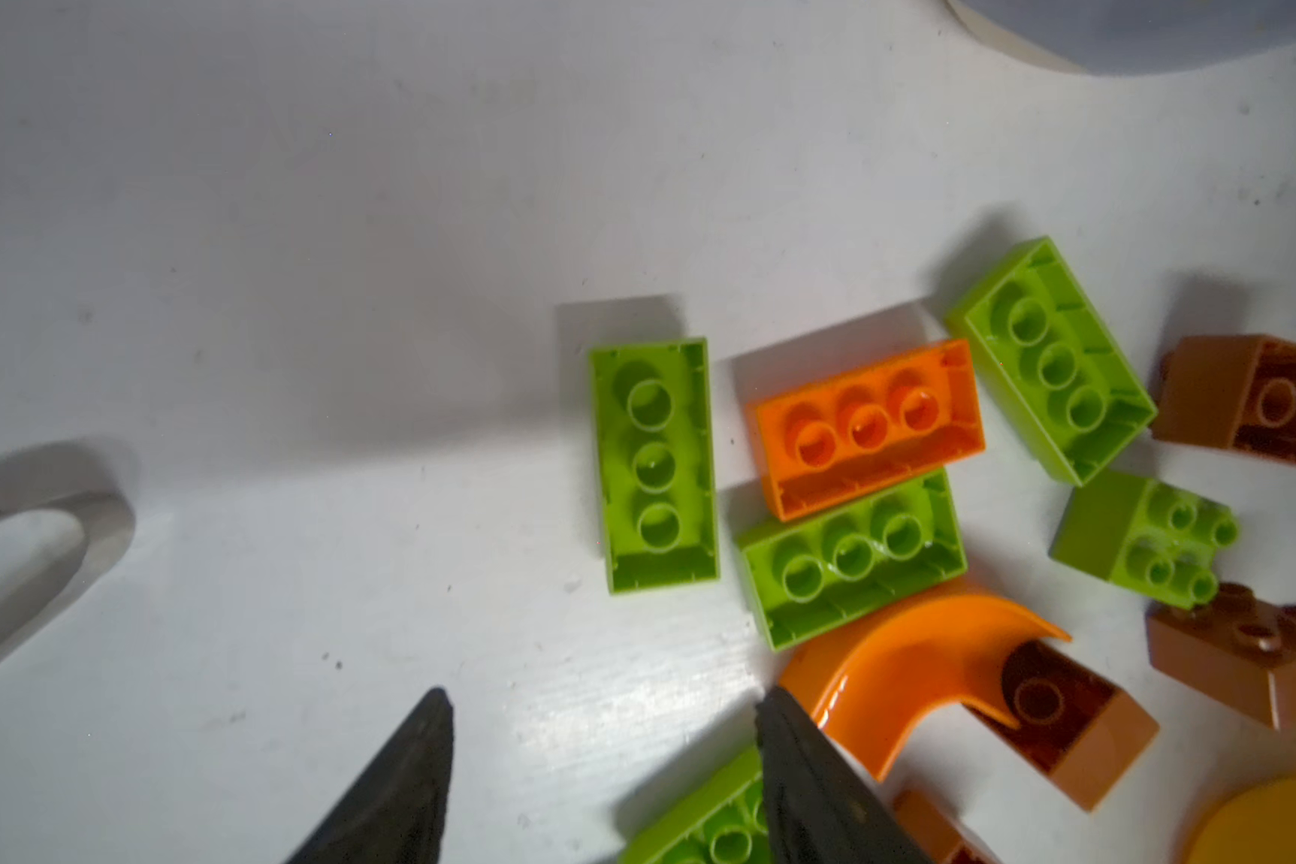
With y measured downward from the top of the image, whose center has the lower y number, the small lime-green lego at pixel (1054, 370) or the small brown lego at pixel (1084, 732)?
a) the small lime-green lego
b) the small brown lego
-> a
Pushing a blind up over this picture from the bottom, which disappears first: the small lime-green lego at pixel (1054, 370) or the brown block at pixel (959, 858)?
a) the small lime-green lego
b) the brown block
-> b
